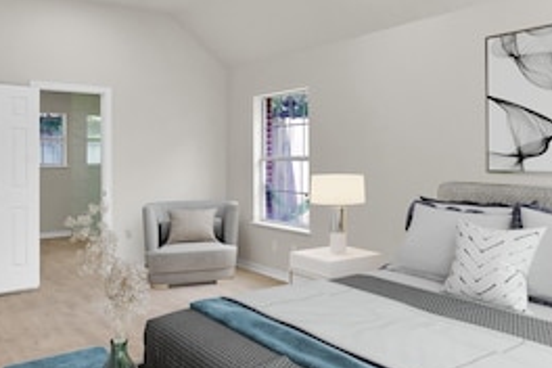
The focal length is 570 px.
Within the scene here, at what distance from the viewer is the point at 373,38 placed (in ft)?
14.7

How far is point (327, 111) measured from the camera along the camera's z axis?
510 centimetres

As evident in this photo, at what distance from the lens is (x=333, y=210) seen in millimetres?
4965

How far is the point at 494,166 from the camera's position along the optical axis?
347cm

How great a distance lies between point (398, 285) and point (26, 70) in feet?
14.8

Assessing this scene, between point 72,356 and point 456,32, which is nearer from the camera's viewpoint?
point 72,356

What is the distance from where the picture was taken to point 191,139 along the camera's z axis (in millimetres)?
6846

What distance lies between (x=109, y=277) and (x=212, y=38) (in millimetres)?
5058

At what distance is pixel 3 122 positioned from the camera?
5886 millimetres

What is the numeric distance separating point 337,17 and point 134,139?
2.83m

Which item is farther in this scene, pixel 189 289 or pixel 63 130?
pixel 63 130

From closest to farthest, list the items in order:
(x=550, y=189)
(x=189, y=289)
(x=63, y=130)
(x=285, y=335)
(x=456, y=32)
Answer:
(x=285, y=335)
(x=550, y=189)
(x=456, y=32)
(x=189, y=289)
(x=63, y=130)

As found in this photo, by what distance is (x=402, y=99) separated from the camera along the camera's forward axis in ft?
13.9

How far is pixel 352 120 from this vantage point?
4.78m

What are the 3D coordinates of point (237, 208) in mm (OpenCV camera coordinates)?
(-331, 242, 6319)

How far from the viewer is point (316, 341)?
212 cm

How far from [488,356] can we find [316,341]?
62cm

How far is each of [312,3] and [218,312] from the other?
300 cm

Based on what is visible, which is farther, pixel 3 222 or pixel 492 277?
pixel 3 222

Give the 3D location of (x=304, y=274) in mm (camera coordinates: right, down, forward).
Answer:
(234, 632, 4120)

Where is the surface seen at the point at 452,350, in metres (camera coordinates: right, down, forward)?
(0.60, 0.56, 1.88)

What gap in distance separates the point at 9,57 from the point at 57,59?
0.38 metres

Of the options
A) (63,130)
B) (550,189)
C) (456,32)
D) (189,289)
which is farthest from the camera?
(63,130)
